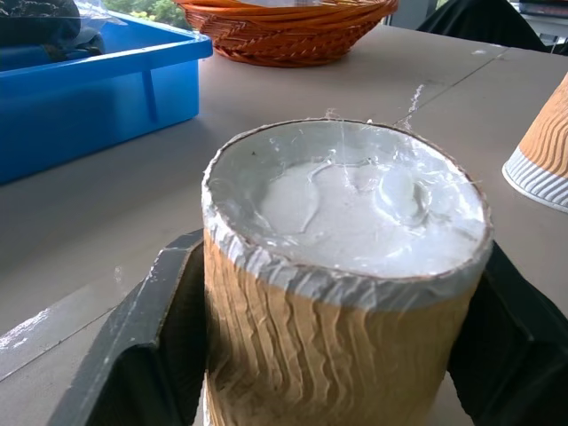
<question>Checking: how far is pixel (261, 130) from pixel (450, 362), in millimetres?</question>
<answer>66</answer>
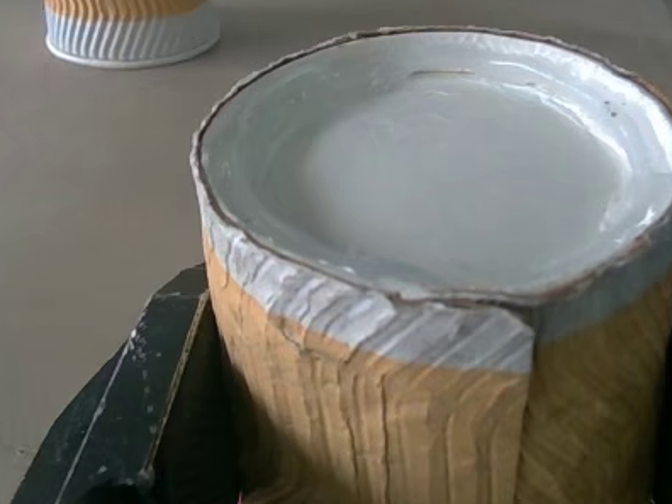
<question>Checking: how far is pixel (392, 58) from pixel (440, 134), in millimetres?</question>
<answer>16</answer>
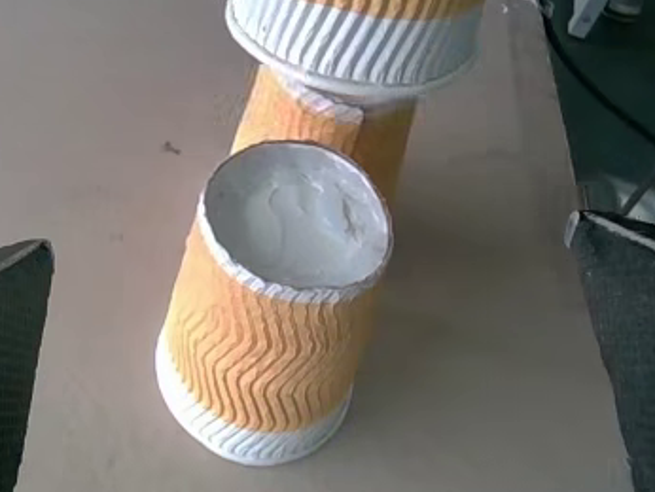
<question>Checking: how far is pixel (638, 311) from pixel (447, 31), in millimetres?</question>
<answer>118</answer>
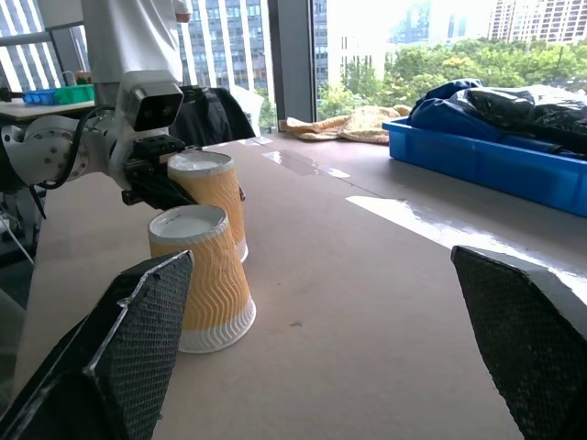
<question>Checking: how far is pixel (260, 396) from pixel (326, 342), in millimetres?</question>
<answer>58</answer>
